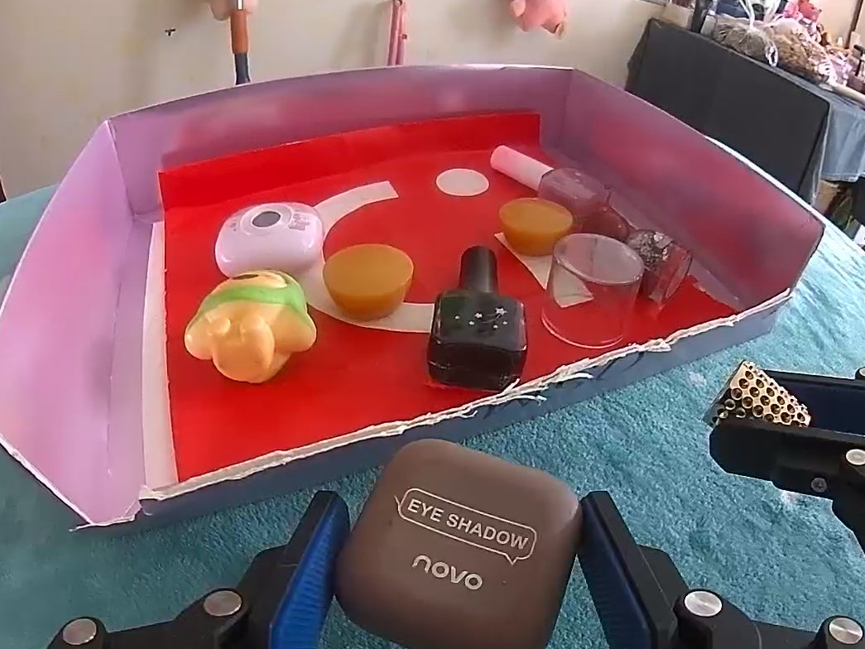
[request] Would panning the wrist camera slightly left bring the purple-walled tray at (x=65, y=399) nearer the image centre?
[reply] yes
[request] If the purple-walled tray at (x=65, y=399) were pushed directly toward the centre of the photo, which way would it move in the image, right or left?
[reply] right
